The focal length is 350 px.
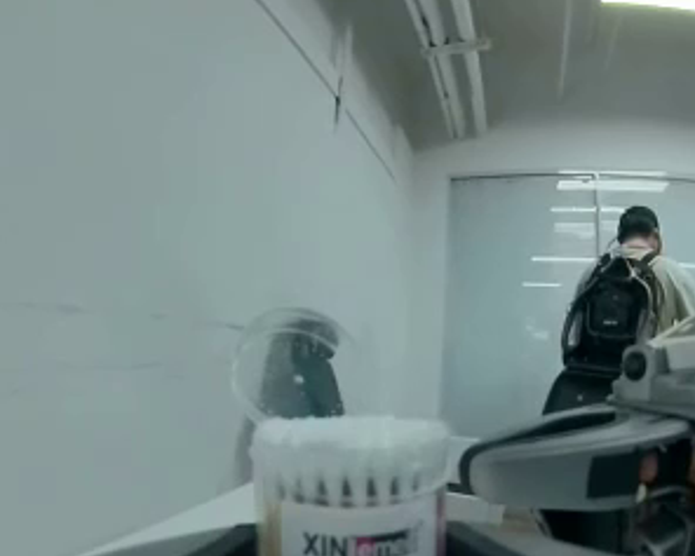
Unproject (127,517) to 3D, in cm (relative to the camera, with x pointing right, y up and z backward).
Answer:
(-48.0, -48.7, -57.3)

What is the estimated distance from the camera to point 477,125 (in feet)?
8.683

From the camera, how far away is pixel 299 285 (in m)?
1.283

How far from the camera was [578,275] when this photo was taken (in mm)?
2308

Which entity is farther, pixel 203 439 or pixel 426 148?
pixel 426 148

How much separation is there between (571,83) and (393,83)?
4.972ft

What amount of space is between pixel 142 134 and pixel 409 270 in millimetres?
2107

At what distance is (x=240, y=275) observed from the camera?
3.297ft

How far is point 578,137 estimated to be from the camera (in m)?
2.488

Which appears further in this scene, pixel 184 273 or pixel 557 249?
pixel 557 249

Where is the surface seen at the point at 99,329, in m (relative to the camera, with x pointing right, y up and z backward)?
(-0.480, -0.082, -0.606)

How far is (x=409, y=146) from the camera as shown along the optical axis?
284.6 cm

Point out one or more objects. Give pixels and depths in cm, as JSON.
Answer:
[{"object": "cotton swab container", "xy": [351, 540], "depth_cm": 5.9}]

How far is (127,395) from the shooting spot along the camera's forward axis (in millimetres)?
639

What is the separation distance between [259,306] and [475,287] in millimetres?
1909

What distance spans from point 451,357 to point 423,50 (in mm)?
2018

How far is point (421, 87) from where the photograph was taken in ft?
9.957

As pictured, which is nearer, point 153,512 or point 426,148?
point 153,512
